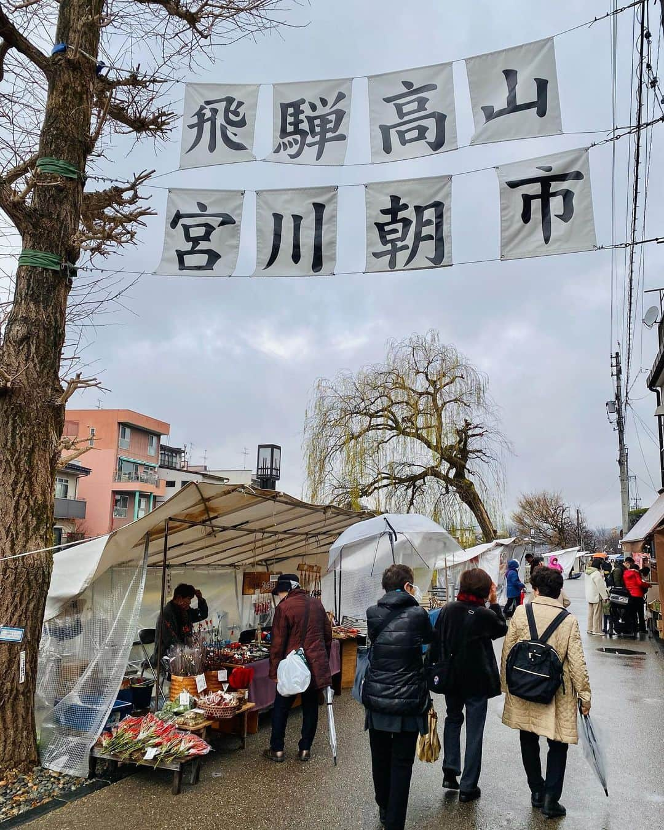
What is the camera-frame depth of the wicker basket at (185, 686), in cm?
590.2
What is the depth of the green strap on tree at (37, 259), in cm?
557.0
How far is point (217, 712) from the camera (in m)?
5.65
